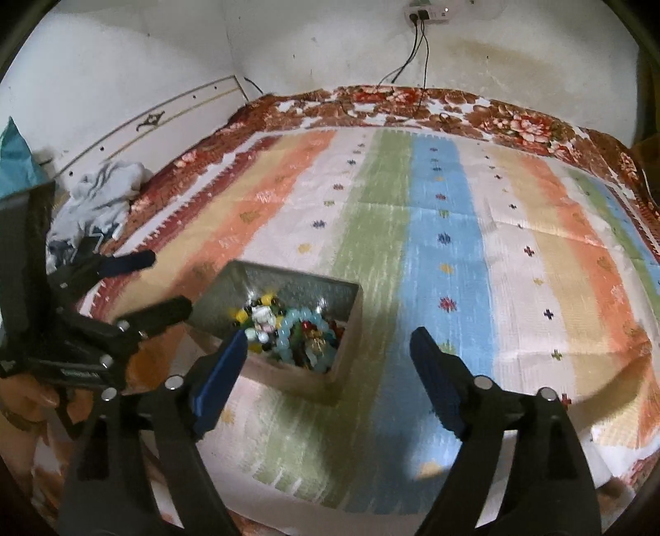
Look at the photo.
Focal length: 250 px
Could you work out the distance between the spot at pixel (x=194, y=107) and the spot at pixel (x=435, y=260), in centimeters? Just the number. 114.8
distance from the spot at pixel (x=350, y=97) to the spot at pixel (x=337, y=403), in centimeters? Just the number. 111.0
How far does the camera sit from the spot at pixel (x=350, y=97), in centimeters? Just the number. 91.1
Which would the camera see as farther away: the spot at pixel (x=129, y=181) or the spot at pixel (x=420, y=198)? spot at pixel (x=129, y=181)
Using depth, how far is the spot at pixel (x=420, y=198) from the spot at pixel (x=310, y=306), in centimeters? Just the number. 28.4
